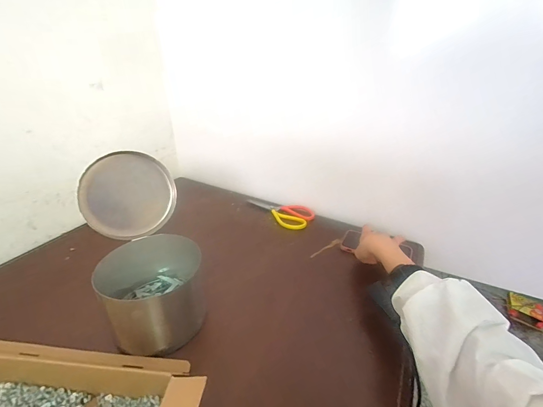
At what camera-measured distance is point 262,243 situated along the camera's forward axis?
2.283 ft

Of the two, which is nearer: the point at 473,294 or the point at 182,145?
the point at 473,294

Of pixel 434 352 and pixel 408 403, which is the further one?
pixel 408 403

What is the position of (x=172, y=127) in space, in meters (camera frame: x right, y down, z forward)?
(-0.324, -0.250, 0.938)

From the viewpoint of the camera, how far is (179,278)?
56.3 cm

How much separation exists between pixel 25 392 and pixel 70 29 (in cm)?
69.6

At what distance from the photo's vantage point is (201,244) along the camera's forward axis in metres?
0.691

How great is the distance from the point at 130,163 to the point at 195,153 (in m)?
0.466

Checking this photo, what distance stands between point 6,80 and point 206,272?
55.2cm

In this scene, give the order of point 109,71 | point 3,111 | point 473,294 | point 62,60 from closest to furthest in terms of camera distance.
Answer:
1. point 473,294
2. point 3,111
3. point 62,60
4. point 109,71

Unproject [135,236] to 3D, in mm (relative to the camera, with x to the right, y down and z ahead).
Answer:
(-238, 58, 508)

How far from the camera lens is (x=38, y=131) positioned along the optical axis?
0.637m

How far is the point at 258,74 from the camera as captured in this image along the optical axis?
79.0cm

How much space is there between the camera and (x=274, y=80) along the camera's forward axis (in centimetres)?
78.6

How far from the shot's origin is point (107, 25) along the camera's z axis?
69.2 cm

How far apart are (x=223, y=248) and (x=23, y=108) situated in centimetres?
51.4

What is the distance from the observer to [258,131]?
0.875m

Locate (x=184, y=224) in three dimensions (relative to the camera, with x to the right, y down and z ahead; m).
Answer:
(-0.228, 0.054, 0.757)

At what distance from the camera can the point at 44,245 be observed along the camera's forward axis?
0.700 meters

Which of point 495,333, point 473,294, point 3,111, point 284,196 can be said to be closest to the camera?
point 495,333

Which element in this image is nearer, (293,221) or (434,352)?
(434,352)

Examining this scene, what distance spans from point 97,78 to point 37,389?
2.159 feet

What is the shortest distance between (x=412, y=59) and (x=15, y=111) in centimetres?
84.1
